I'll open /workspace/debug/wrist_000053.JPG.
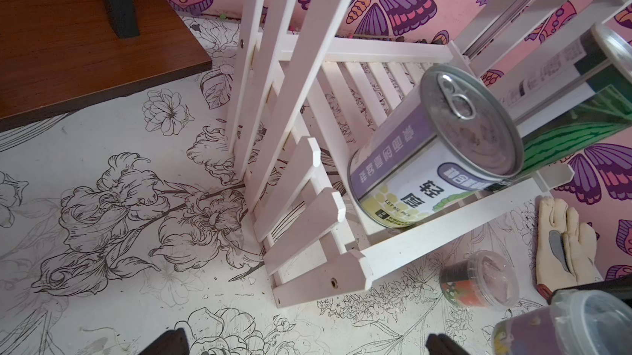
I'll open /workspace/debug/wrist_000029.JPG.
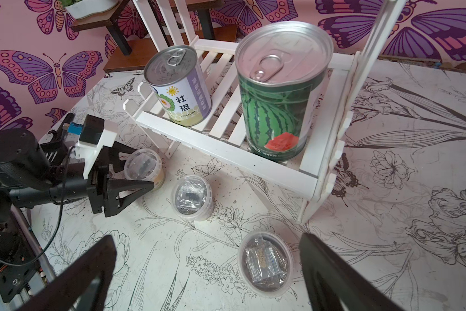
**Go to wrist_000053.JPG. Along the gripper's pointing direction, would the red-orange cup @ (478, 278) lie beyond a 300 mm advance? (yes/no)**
No

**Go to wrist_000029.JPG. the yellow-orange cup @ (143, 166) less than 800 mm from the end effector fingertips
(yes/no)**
Yes

